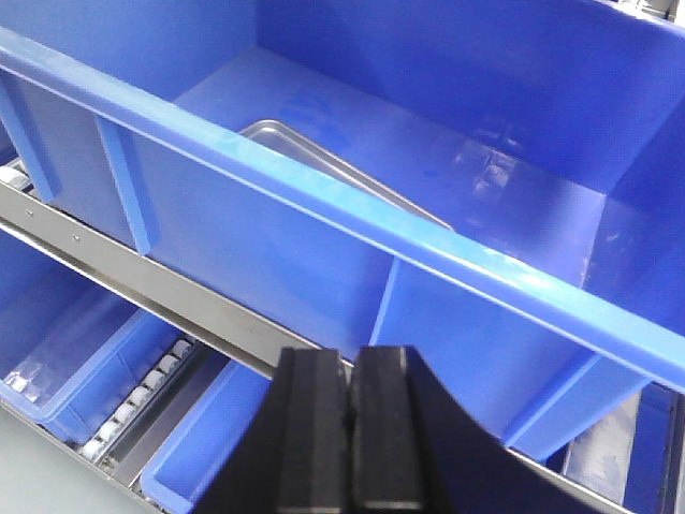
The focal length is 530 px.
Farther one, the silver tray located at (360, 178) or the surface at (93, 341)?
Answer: The surface at (93, 341)
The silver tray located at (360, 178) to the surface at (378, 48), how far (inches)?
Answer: 5.7 in
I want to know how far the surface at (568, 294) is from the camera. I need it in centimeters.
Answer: 22.0 cm
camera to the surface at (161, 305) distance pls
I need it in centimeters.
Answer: 46.5 cm
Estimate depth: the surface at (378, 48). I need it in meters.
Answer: 0.553 m
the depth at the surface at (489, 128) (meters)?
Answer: 0.561 m
